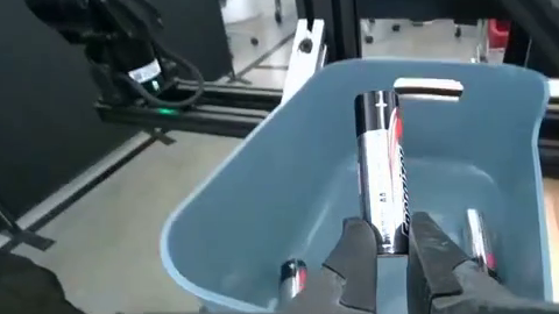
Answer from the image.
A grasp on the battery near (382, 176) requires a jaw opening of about 13 mm.
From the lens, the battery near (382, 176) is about 109 mm away.
